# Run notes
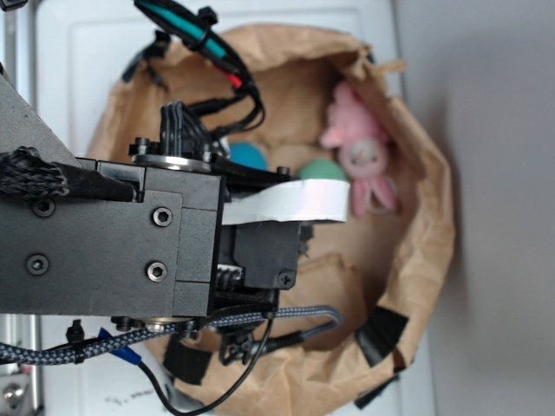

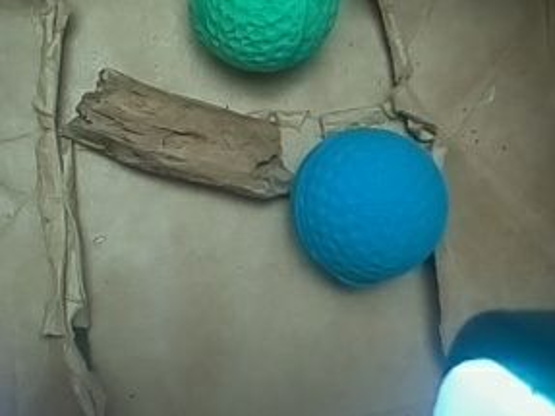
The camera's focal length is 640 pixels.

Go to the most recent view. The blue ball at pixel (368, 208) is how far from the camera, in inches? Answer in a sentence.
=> I'd say 6.2 inches.
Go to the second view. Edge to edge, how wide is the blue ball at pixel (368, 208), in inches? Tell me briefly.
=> 1.5 inches
